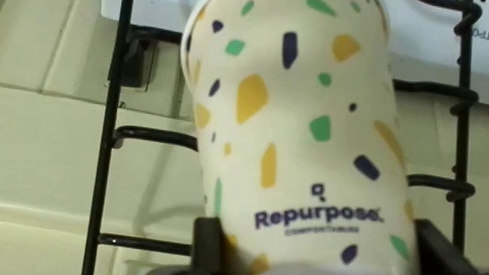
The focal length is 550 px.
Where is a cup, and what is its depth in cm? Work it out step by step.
Position in the image: (284, 56)
Edges: (202, 166), (397, 140)
Span in pixels = √((397 - 202)² + (166 - 140)²) = 197 px
Physical span ≈ 5.9 cm
Distance = focal length · physical span / span in pixels = 550 · 5.9 / 197 = 16.5 cm
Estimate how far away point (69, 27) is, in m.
0.473
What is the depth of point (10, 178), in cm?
36.5
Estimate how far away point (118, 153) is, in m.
0.391
